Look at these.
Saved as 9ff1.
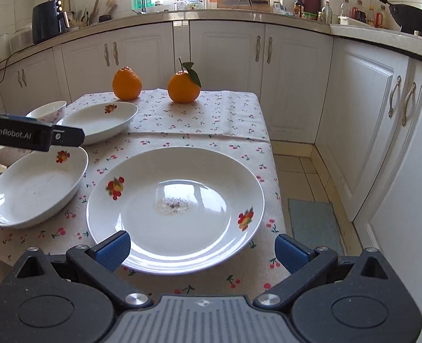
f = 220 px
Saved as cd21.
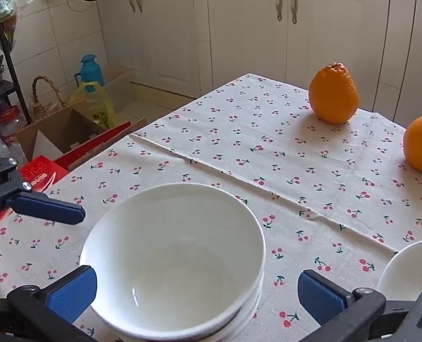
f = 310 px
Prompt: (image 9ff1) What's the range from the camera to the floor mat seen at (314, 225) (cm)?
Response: approximately 89.8 centimeters

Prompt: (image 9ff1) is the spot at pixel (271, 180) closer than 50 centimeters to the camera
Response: yep

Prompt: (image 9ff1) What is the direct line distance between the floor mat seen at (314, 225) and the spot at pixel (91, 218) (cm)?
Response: approximately 92.8 centimeters

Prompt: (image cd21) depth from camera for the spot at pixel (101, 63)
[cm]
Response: approximately 184.9 centimeters

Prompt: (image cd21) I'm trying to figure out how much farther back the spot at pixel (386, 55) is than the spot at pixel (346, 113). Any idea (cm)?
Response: approximately 44.5 centimeters

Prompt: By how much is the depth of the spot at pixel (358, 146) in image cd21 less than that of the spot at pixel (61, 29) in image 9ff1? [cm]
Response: 62.1 centimeters

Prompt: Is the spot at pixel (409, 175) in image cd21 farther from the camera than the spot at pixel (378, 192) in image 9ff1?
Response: nope

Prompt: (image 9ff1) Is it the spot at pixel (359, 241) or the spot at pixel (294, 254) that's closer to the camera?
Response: the spot at pixel (294, 254)

